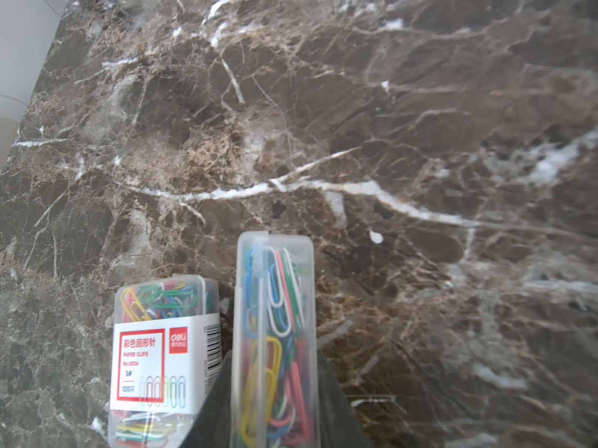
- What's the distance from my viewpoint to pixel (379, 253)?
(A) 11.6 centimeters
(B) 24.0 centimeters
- A
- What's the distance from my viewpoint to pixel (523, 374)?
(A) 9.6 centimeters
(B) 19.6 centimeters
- A
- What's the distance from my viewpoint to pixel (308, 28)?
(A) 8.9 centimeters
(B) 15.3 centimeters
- B
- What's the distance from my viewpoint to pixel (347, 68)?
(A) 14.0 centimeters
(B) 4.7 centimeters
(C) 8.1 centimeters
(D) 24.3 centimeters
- A
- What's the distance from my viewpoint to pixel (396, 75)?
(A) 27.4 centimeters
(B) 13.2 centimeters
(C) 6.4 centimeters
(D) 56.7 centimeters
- B
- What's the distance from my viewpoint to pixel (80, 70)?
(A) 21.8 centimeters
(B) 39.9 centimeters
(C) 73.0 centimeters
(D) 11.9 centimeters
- A
